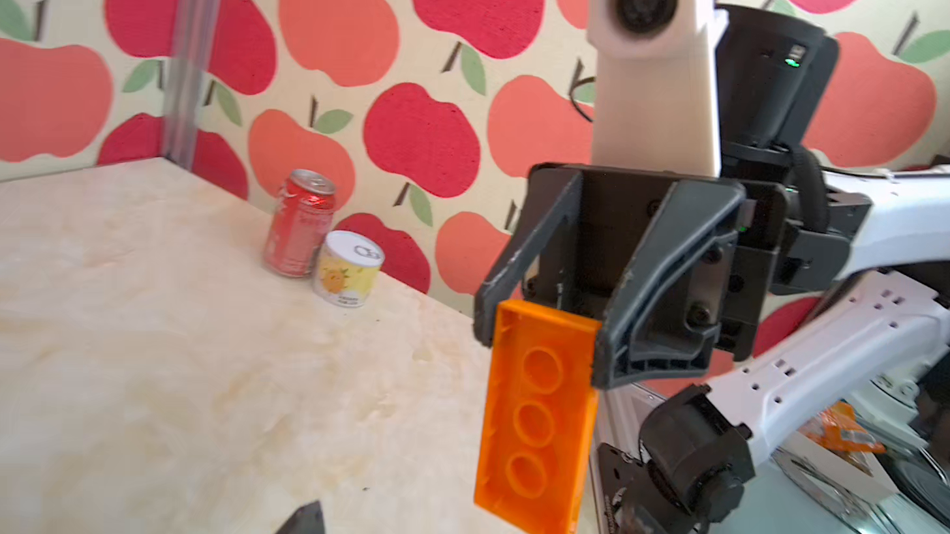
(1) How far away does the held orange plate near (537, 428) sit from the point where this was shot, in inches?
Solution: 4.6 inches.
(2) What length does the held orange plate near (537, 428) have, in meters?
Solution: 0.060 meters.
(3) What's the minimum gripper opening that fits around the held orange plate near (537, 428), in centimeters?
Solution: 3.0 centimeters.
